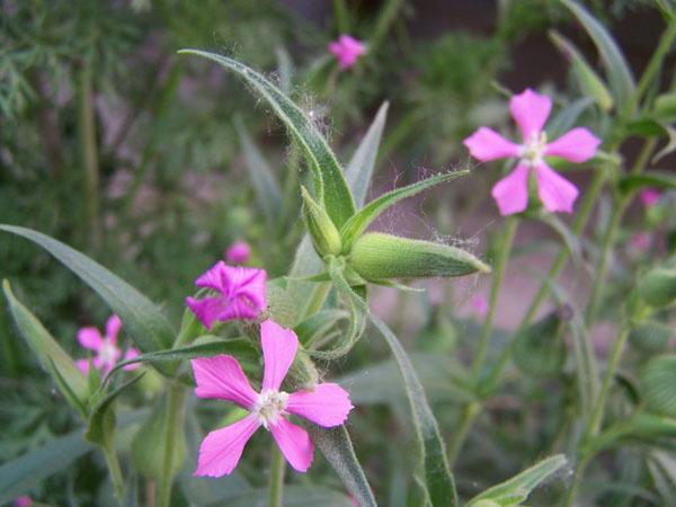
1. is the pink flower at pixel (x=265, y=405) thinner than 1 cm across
no
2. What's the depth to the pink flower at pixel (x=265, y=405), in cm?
17.8 cm
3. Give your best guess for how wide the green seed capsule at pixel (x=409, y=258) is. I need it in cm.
0.6 cm
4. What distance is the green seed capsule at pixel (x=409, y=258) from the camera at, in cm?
17.5 cm
